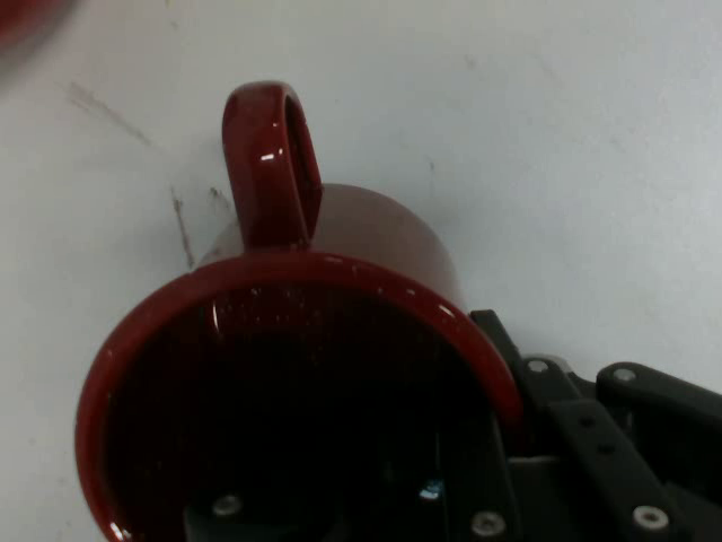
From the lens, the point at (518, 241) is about 0.223 m away.
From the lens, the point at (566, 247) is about 0.220 m away.
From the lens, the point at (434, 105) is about 0.224 m away.
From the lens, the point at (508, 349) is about 0.157 m away.
